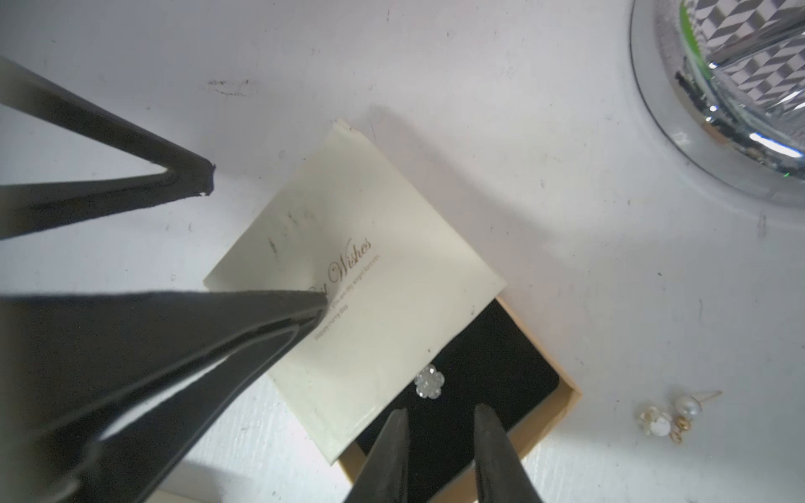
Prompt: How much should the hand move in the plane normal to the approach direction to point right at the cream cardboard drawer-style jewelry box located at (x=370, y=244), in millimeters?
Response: left by 21 mm and up by 42 mm

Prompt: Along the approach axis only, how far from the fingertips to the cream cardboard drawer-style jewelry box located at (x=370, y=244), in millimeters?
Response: ~41 mm

